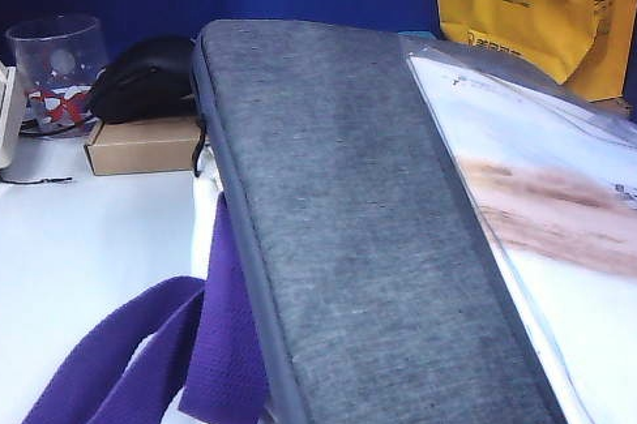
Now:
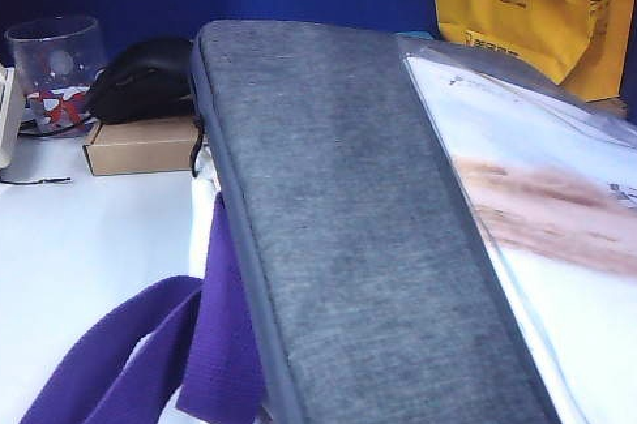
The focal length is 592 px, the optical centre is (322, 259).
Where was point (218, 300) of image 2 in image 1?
[221, 301]
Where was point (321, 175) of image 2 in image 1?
[324, 175]
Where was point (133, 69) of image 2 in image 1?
[135, 69]
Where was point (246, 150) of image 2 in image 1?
[248, 150]
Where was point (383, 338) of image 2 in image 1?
[387, 340]
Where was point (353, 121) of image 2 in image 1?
[356, 122]
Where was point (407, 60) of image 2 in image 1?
[411, 60]
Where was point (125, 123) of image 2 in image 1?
[127, 122]
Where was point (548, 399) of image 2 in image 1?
[555, 403]
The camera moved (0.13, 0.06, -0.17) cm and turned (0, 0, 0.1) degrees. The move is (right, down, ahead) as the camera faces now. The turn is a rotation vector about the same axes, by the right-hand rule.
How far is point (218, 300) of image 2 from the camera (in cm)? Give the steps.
Same point in image 1: (221, 301)
Lens distortion: small
With the camera's turn undone = (221, 301) rotated by (0, 0, -0.1) degrees = (221, 301)
Parallax in x = 221 - 218 = 3 px, too small to triangulate
Depth ≈ 23.0 cm
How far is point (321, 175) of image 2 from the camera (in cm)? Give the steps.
Same point in image 1: (324, 175)
Lens distortion: small
With the camera's turn undone = (324, 175) rotated by (0, 0, -0.1) degrees = (324, 175)
Parallax in x = 324 - 321 = 3 px, too small to triangulate
Depth ≈ 25.9 cm
